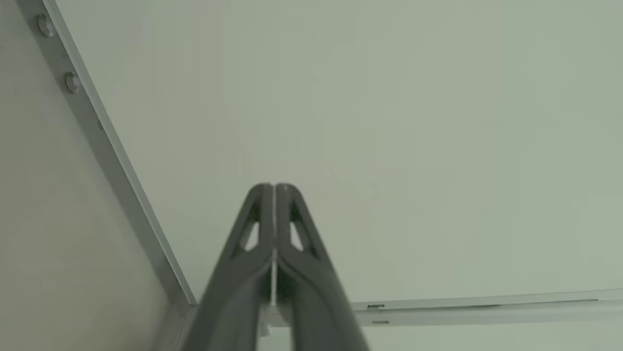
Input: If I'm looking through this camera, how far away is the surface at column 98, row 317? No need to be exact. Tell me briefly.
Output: Roughly 0.70 m.
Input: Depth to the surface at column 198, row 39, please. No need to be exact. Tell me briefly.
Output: Roughly 0.60 m.
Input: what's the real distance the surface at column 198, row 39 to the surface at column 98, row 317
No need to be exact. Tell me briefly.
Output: Close to 0.51 m.
